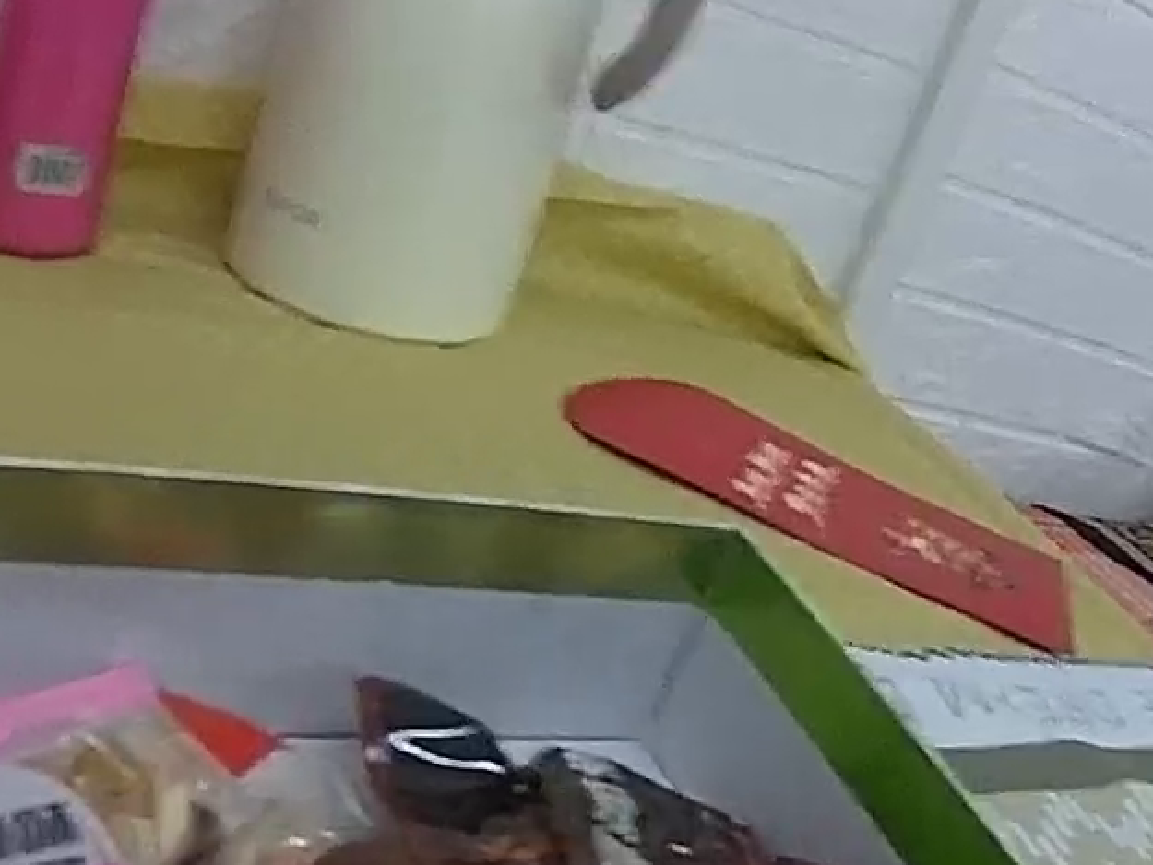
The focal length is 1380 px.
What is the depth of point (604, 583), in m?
0.330
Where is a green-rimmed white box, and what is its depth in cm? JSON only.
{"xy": [117, 497], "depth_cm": 26.3}
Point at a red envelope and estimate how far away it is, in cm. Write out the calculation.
Position in the image: (818, 502)
Edge pixels: (581, 387), (1071, 614)
Apparent span = √((1071 − 581)² + (614 − 387)²) = 540 px
Actual span ≈ 22.8 cm
Distance from the camera = focal length × actual span ÷ apparent span = 1380 × 22.8 ÷ 540 = 58.3 cm
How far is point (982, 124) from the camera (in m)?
0.765
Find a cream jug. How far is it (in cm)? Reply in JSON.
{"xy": [449, 34], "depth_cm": 50.6}
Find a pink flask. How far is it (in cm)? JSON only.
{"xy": [80, 13], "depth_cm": 47.4}
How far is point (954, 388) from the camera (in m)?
0.886
